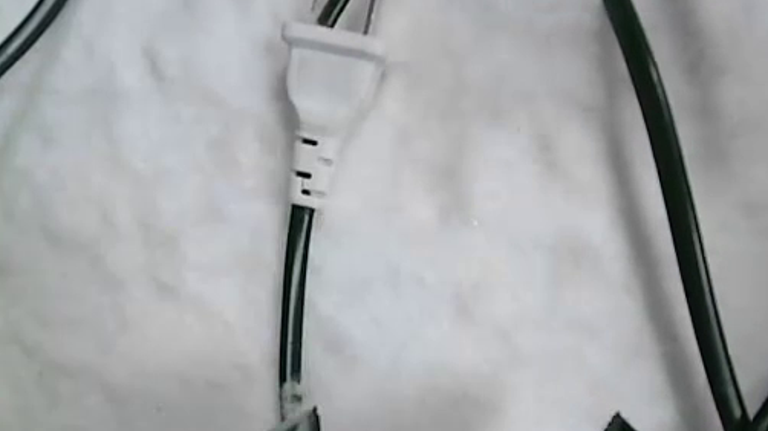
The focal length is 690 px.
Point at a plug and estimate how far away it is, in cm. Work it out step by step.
Position in the image: (335, 69)
Edges: (289, 93), (377, 89)
Apparent size = sqrt((377 - 289)^2 + (93 - 89)^2) = 88 px
True size: about 1.9 cm
Depth = focal length * true size / apparent size = 690 * 1.9 / 88 = 14.9 cm
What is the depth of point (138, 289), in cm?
16.4
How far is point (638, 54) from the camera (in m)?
0.140
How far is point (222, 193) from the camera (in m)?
0.160
